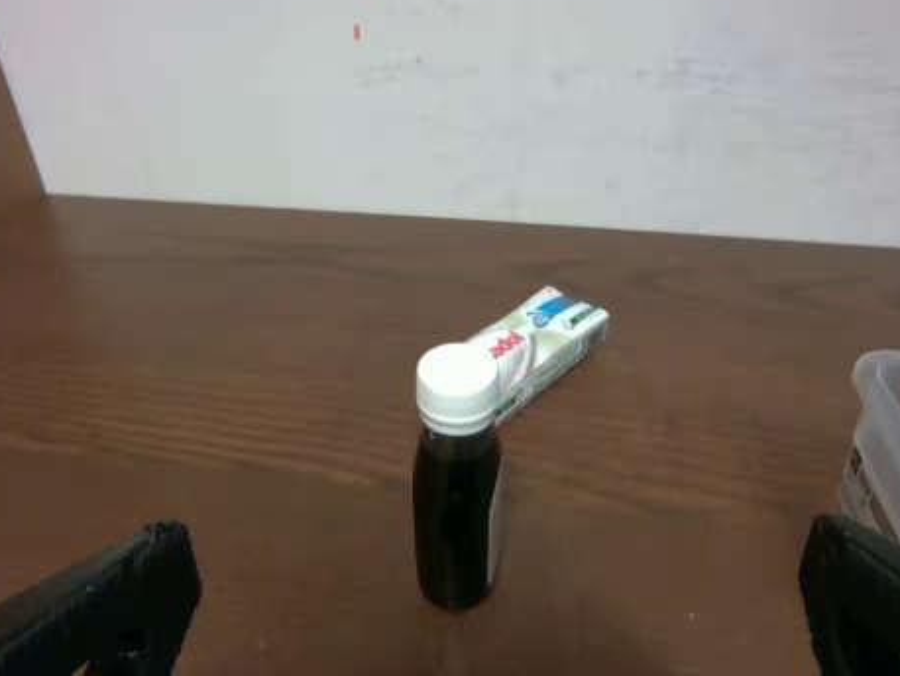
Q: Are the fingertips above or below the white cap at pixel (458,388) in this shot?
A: below
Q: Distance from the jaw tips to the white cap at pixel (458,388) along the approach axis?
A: 122 mm
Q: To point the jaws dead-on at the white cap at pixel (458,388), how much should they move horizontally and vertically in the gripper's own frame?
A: left: 8 mm, down: 48 mm
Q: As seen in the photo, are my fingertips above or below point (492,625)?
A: above
